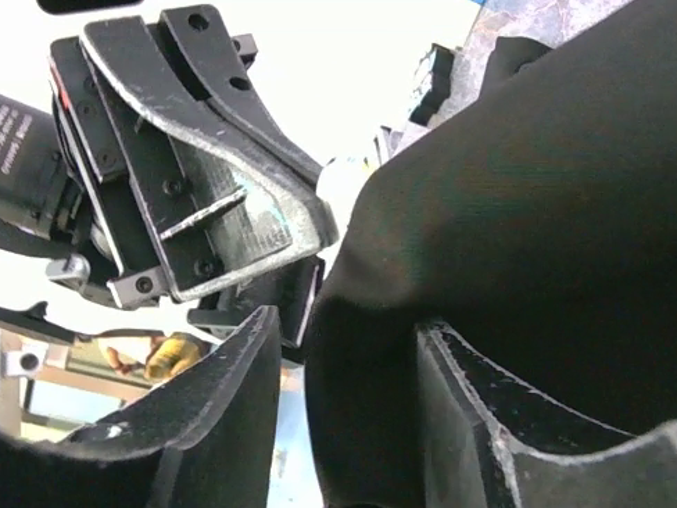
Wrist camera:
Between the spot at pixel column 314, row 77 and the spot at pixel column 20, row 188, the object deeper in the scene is the spot at pixel column 314, row 77.
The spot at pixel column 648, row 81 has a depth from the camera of 11.7 cm.
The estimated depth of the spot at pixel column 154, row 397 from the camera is 9.0 cm.
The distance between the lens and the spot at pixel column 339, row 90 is 67.4 cm.
